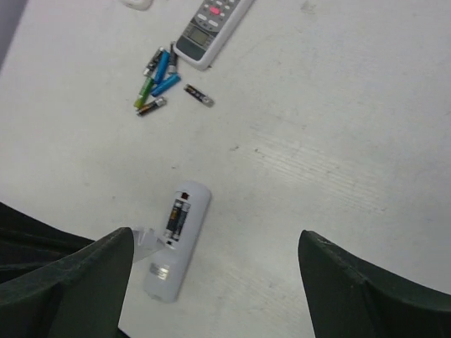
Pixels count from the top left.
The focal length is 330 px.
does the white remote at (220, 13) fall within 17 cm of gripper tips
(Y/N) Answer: N
